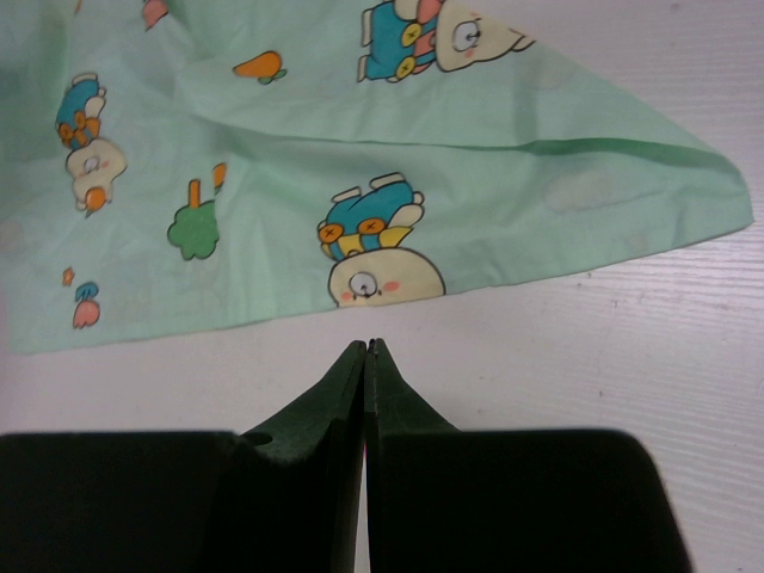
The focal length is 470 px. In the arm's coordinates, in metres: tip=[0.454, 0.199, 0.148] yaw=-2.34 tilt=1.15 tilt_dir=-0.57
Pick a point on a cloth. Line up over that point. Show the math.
Cloth: at (232, 161)
Going straight down, the gripper lands at: (461, 370)
Gap right in the picture ≈ -0.156 m
Gap up in the picture ≈ 0.151 m
Picture right, in the arm's axes = (cos(yaw), sin(yaw)) = (cos(-2.34), sin(-2.34)) = (-0.696, -0.718)
Picture up, in the arm's axes = (-sin(yaw), cos(yaw)) = (0.718, -0.696)
Move = gap right · picture right + gap up · picture up = -0.156 · (-0.696, -0.718) + 0.151 · (0.718, -0.696) = (0.217, 0.007) m
New position = tip + move = (0.454, 0.199) + (0.217, 0.007) = (0.671, 0.206) m
Length of the move = √(0.217² + 0.007²) = 0.217 m
Lined up already (within 0.02 m)? 0.217 ≥ 0.02, so no
